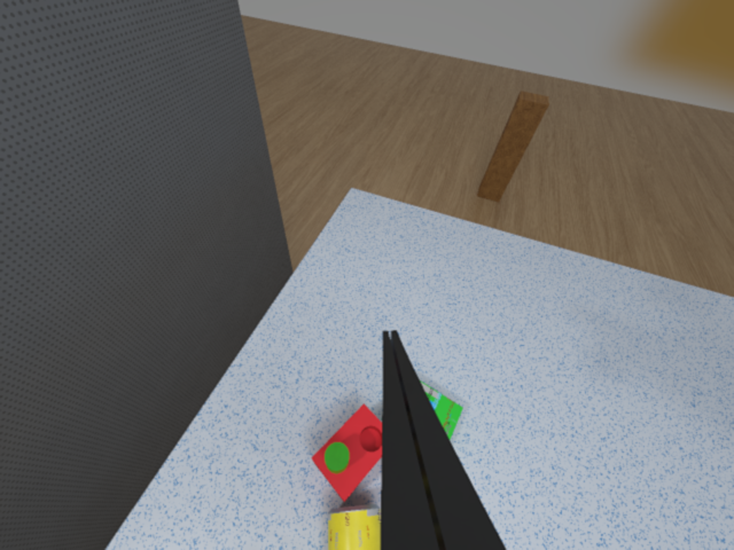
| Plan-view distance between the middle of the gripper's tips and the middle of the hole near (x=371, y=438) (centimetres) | 3.1 cm |
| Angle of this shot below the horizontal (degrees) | 52° |
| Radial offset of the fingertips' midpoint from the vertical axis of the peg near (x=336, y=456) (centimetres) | 2.3 cm |
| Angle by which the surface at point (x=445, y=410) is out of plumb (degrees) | 90° |
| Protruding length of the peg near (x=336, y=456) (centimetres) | 3.5 cm |
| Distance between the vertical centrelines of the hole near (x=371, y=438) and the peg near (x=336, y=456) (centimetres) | 5.0 cm |
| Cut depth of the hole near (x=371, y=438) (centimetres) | 1.9 cm |
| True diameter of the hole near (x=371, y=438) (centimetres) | 3.1 cm |
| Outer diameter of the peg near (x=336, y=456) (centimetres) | 2.9 cm |
